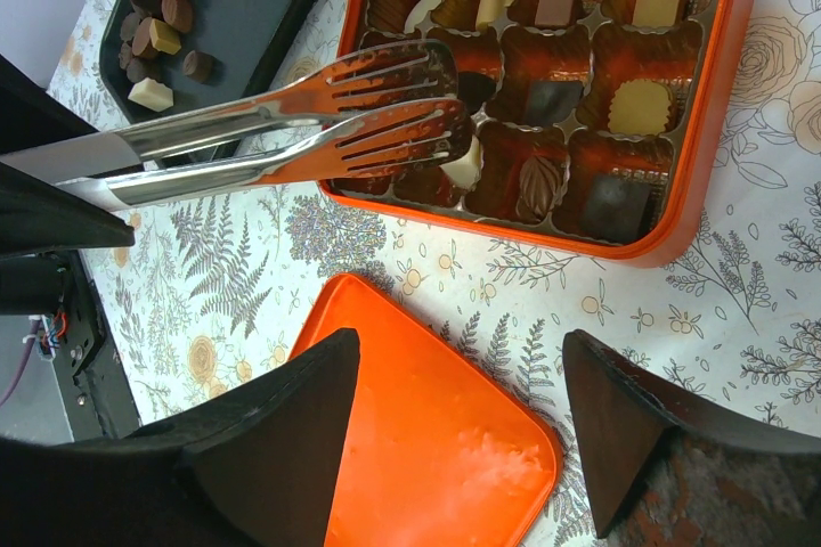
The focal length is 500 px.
To get the chocolate at 614,210 over to the black tray at 245,31, would it have to move closer to the camera or farther from the camera?
A) closer
B) farther
B

How do I get the black tray at 245,31 to the location of the orange box at 681,173? Answer in camera directions: left/right, up/down, forward/back.
A) 25 centimetres right, 17 centimetres up and 23 centimetres back
B) 25 centimetres left, 17 centimetres down and 23 centimetres back
C) 25 centimetres right, 17 centimetres down and 23 centimetres back
D) 25 centimetres left, 17 centimetres up and 23 centimetres back
C

On screen, is the chocolate at 614,210 positioned down or up compared with the black tray at 245,31?
A) up
B) down
B

Horizontally, relative to the chocolate at 614,210, is the black tray at 245,31 left or right in the picture?
A) right
B) left
B

What depth direction, closer to the camera or farther from it, takes the orange lid at 449,460 to the orange box at 681,173?
A) closer
B) farther
A

